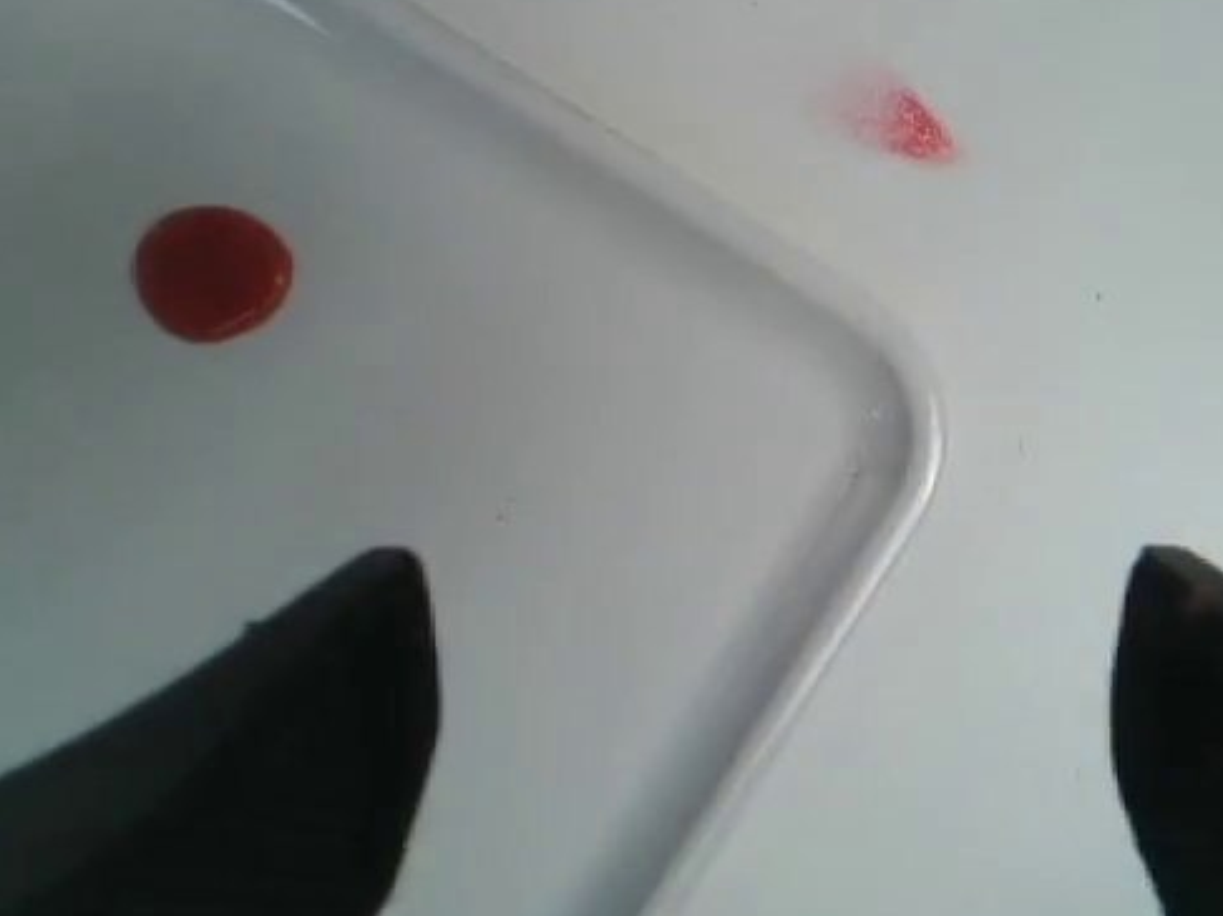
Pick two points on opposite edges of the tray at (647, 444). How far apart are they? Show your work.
True size ~ 15.6 cm
Opposite edges: (79, 730), (496, 62)
Apparent size = sqrt((496 - 79)**2 + (730 - 62)**2) = 787 px
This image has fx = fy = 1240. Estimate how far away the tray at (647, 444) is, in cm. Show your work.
Distance from the camera = focal length * true size / apparent size = 1240 * 15.6 / 787 = 24.6 cm
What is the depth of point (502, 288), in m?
0.25
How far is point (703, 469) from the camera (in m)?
0.25
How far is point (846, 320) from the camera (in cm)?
24.8
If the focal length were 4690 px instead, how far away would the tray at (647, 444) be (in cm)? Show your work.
Distance from the camera = focal length * true size / apparent size = 4690 * 15.6 / 787 = 93.0 cm
